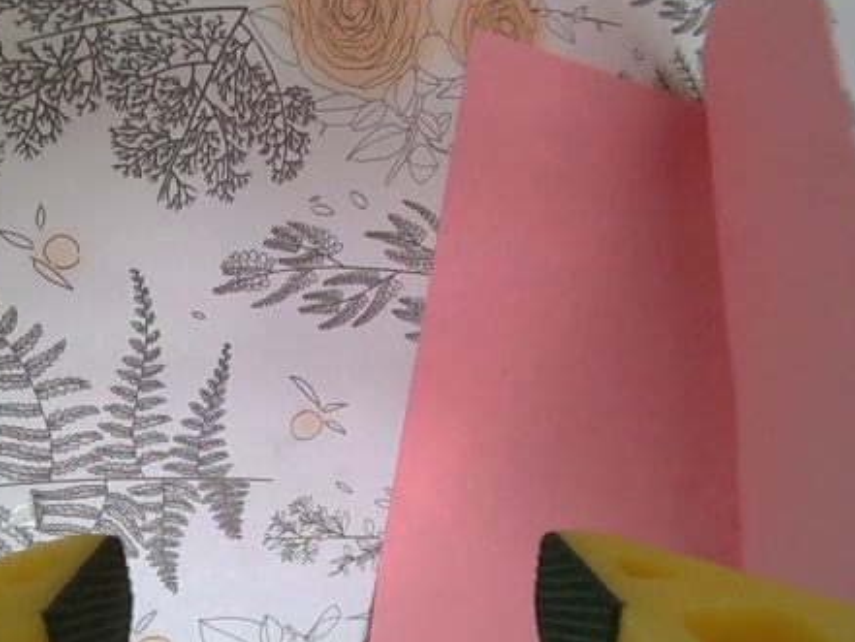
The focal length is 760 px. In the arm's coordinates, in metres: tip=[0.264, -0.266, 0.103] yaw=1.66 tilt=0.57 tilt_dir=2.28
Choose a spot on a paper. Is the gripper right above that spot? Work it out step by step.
Paper: at (590, 414)
Spot straight below the gripper: (149, 395)
Offset right in the image ~ 0.129 m
Offset up in the image ~ -0.023 m
Image right, in the arm's axes = (cos(yaw), sin(yaw)) = (cos(1.66), sin(1.66)) = (-0.089, 0.996)
Image up, in the arm's axes = (-sin(yaw), cos(yaw)) = (-0.996, -0.089)
Move = offset right * image right + offset up * image up = 0.129 * (-0.089, 0.996) + (-0.023) * (-0.996, -0.089) = (0.011, 0.131) m
Goal = tip + move = (0.264, -0.266) + (0.011, 0.131) = (0.275, -0.135) m
Distance to move = sqrt(0.011**2 + 0.131**2) = 0.131 m
Lined up (within 0.02 m)? 0.131 >= 0.02, so no
